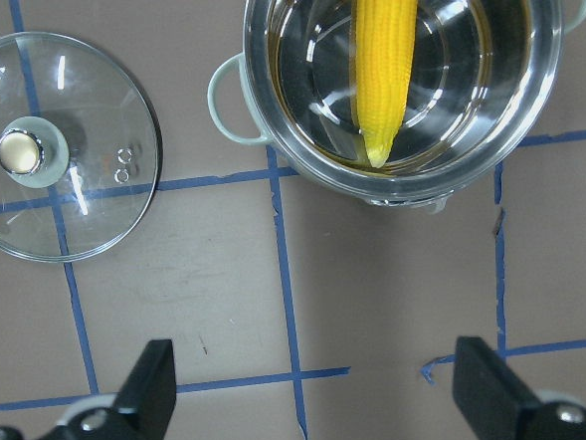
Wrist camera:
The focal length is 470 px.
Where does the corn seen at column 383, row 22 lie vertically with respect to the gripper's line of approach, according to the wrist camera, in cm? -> Up: 16.6 centimeters.
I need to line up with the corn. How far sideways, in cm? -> Right: 6.9 centimeters.
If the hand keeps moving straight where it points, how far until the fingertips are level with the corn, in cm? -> 26.8 centimeters.
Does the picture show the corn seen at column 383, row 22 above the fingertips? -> Yes.
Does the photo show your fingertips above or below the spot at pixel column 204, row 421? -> Above.
